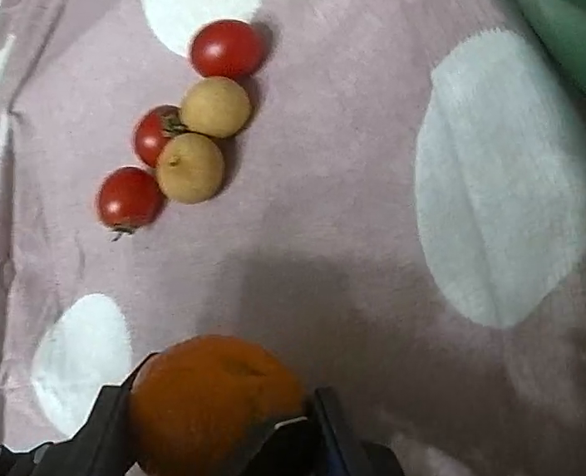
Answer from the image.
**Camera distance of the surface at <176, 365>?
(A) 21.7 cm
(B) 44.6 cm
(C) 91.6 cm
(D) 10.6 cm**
D

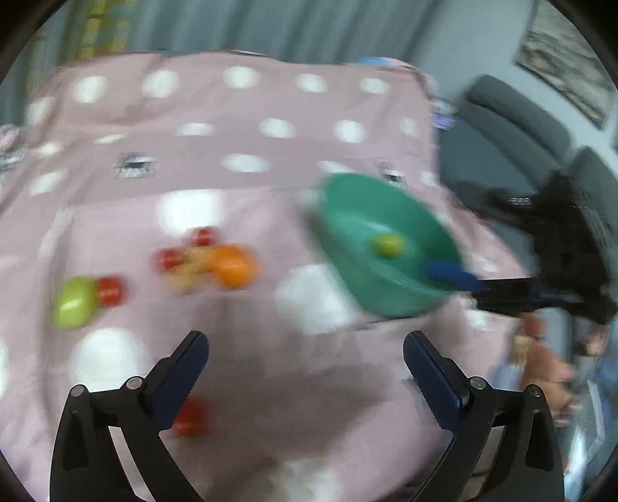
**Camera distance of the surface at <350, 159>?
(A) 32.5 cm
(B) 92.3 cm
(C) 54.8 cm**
C

